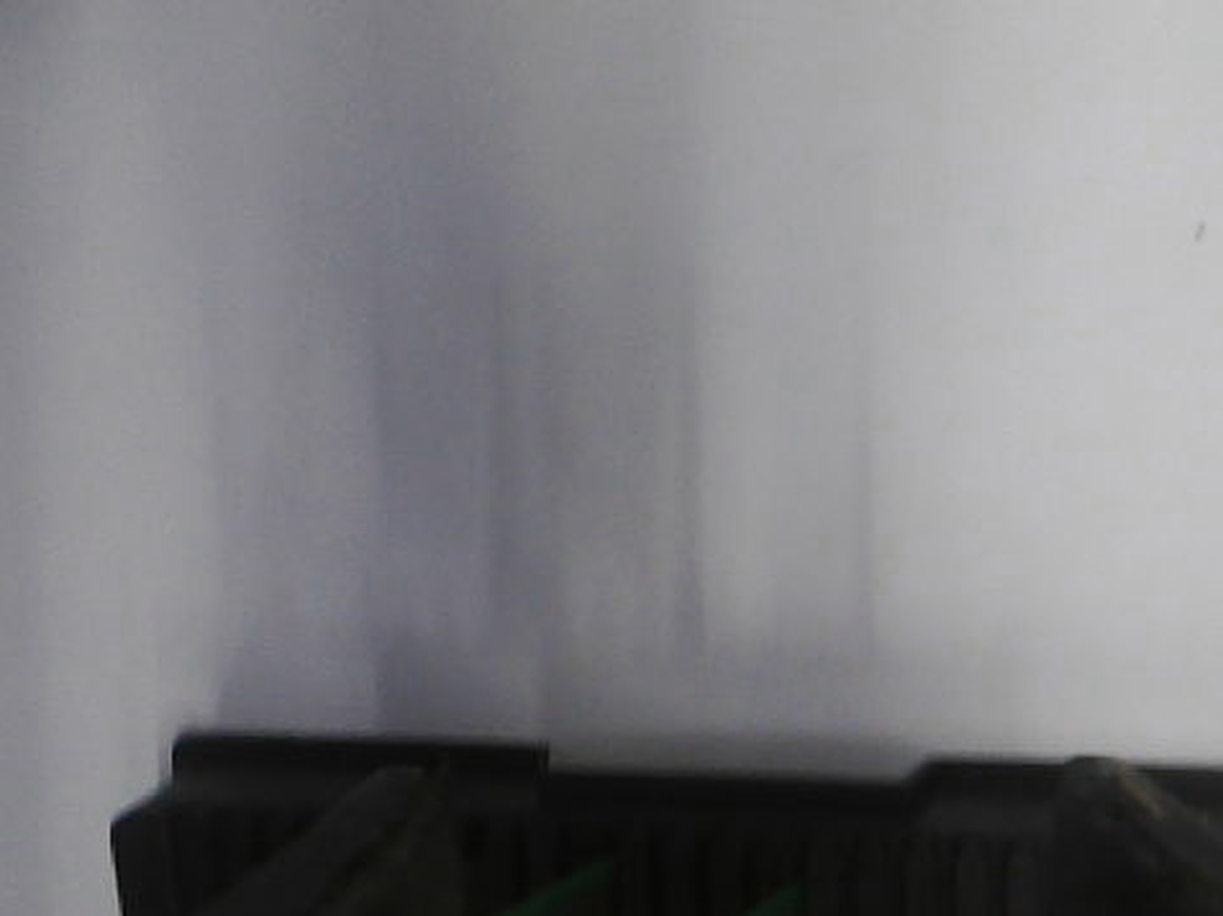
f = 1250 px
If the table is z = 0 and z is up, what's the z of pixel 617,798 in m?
0.022 metres
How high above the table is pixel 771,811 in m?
0.022 metres
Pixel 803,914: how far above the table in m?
0.032 metres
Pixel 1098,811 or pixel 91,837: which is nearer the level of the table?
pixel 91,837
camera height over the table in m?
0.273 metres
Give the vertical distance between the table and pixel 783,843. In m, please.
0.033 metres
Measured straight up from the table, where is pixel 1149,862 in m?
0.173 metres
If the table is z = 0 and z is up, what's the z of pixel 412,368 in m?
0.000 metres
